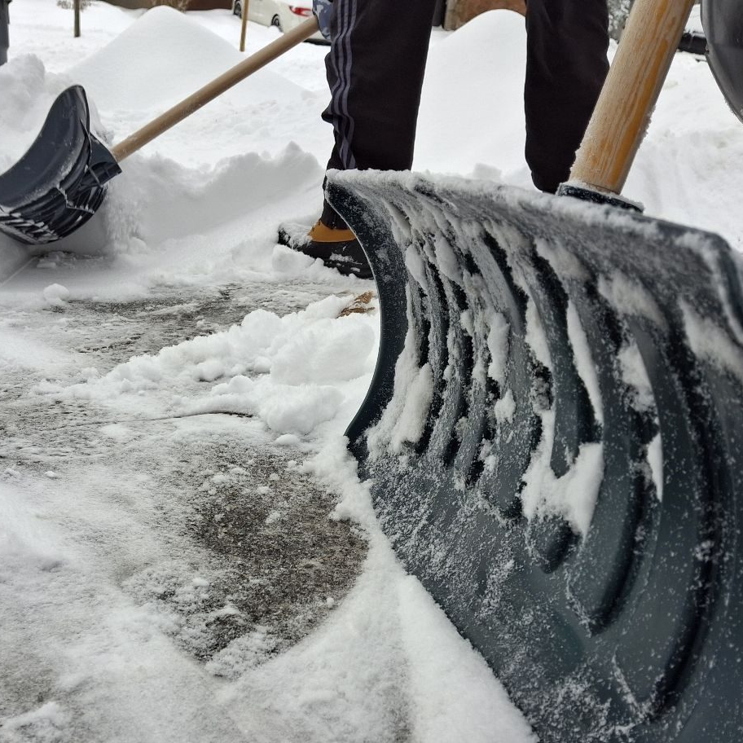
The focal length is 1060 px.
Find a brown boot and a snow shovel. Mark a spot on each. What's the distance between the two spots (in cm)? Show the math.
Brown boot: at (327, 248), depth ≈ 279.9 cm
Snow shovel: at (85, 160), depth ≈ 260.6 cm
Offset across the image ≈ 63.7 cm
Depth offset = 279.9 - 260.6 = 19.3 cm
Distance = sqrt(offset across the image^2 + depth offset^2) = sqrt(63.7^2 + 19.3^2) = 66.6 cm
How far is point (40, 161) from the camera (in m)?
2.576
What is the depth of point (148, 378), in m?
2.092
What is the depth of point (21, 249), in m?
2.811
